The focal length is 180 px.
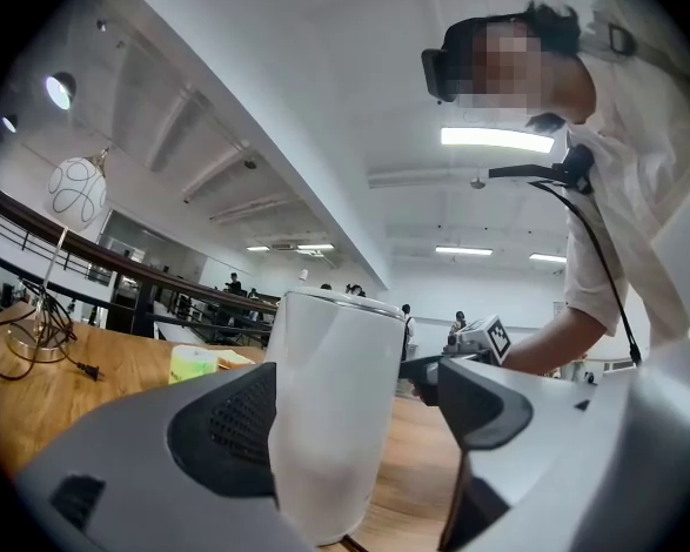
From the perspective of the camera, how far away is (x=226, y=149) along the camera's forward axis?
2933mm

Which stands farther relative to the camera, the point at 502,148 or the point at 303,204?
the point at 303,204

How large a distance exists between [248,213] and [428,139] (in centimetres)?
493.2

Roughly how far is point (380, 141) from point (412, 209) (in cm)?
158.2

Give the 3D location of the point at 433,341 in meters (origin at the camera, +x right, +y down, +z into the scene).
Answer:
(2.325, 1.742, 4.232)

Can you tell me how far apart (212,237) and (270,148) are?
6.228 m

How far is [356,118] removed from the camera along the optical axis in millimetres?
2059

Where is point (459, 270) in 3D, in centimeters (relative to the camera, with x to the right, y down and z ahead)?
(316.5, -15.5, 439.9)

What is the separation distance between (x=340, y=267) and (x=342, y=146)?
4050 millimetres

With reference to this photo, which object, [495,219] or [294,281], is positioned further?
[294,281]

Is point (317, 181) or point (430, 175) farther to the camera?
point (430, 175)

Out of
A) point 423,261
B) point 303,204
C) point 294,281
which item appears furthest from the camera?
point 294,281

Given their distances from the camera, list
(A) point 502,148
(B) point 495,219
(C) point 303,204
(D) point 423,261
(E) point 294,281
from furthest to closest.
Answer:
(E) point 294,281, (D) point 423,261, (C) point 303,204, (B) point 495,219, (A) point 502,148

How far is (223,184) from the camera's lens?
13.003 feet

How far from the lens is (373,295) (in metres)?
5.223

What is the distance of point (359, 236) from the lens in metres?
2.867

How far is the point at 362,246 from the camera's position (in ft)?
9.947

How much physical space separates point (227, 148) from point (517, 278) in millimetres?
7754

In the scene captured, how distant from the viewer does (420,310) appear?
455.2cm

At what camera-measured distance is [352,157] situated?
2.386 metres

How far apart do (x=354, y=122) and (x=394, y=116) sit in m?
0.584

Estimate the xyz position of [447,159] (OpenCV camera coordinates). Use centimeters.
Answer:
(158.2, -186.1, 225.3)

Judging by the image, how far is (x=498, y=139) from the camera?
1.103m
